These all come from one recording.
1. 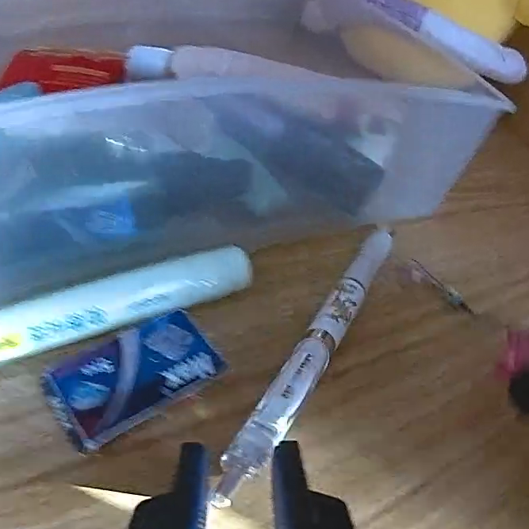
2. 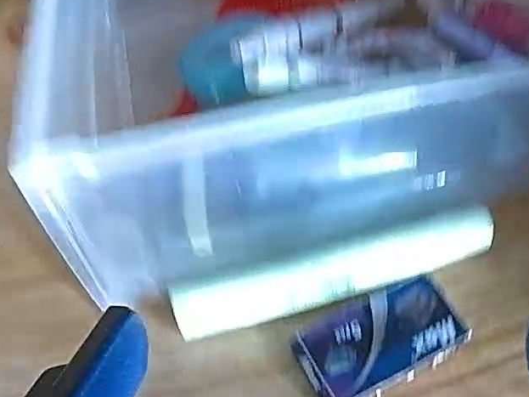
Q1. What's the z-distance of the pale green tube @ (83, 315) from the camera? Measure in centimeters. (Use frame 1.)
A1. Somewhere near 13.7 centimeters.

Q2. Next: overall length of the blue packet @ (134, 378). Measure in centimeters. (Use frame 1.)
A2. Around 5.1 centimeters long.

